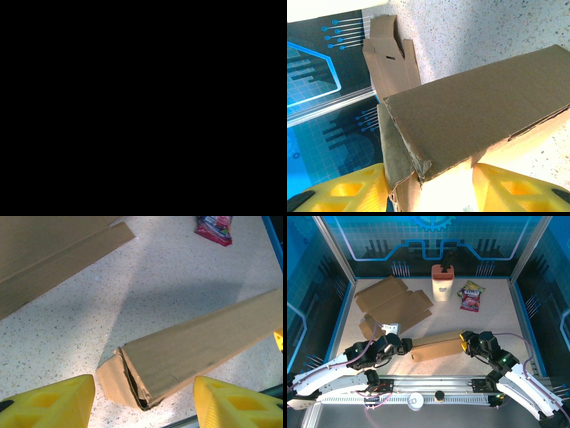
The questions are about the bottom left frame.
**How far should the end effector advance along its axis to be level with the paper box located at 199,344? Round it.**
3 inches

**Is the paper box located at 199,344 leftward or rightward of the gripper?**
right

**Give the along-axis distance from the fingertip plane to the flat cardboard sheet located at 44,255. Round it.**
10 inches

